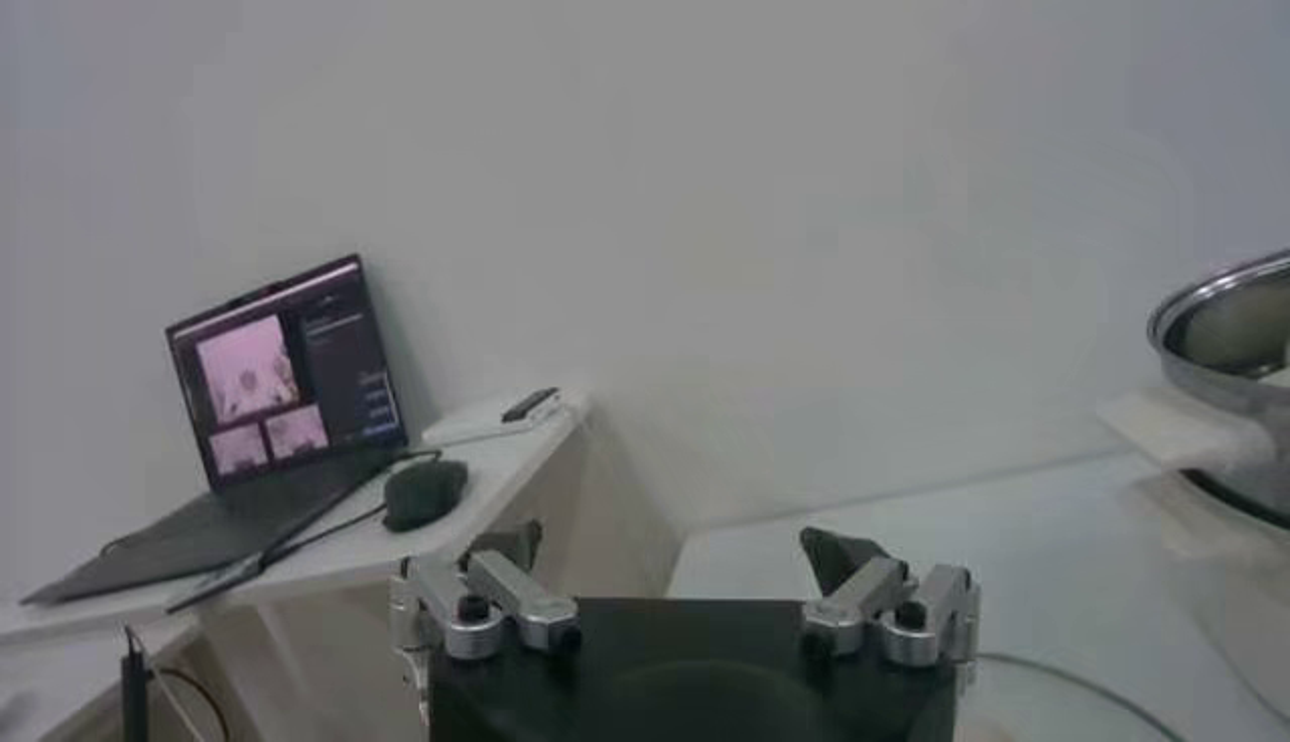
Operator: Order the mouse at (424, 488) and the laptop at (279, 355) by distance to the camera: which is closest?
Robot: The nearer one is the mouse.
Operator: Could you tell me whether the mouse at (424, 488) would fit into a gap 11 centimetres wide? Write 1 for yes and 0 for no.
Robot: 1
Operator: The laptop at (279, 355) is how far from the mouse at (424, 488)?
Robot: About 0.464 metres.
